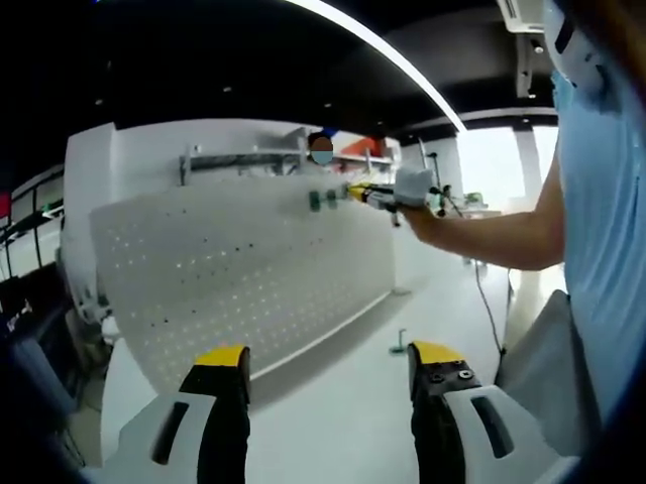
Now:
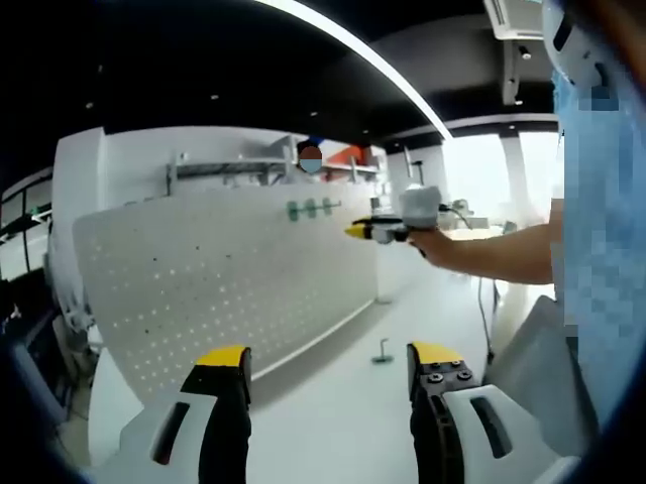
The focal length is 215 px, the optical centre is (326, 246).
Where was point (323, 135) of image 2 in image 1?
[337, 126]
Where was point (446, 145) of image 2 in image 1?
[460, 137]
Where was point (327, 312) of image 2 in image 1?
[346, 301]
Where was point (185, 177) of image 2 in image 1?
[199, 169]
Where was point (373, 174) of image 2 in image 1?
[388, 166]
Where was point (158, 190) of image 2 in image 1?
[172, 182]
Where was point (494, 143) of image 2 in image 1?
[507, 136]
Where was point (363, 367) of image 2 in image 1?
[380, 358]
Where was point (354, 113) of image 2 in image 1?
[368, 104]
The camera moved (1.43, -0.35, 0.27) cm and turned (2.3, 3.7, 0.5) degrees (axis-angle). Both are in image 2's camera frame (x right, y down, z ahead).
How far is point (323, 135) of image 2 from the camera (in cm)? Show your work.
Match in image 1: (337, 126)
Lens distortion: too large to triangulate
Depth by eye ≈ 385.7 cm
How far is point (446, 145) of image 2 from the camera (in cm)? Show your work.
Match in image 1: (460, 137)
Lens distortion: too large to triangulate
Depth by eye ≈ 438.6 cm
